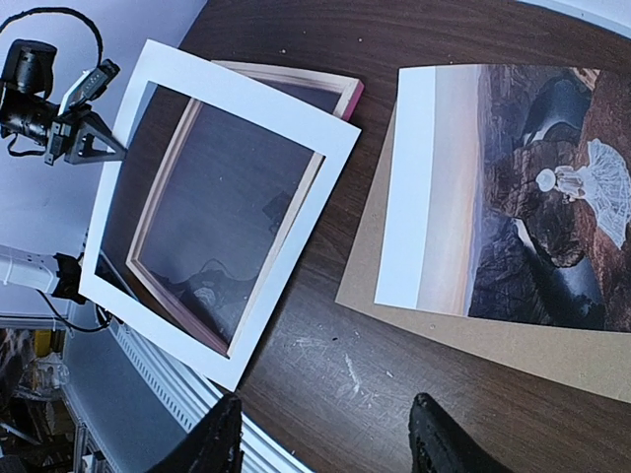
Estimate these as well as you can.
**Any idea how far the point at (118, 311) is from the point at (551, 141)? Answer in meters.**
0.621 meters

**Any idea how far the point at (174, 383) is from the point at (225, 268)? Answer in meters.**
0.251 meters

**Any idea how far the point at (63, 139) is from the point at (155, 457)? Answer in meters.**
0.599 meters

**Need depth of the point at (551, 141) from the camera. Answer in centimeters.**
29.6 centimeters

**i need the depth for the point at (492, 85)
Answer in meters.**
0.334 meters

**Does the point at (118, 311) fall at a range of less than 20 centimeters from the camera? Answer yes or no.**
no

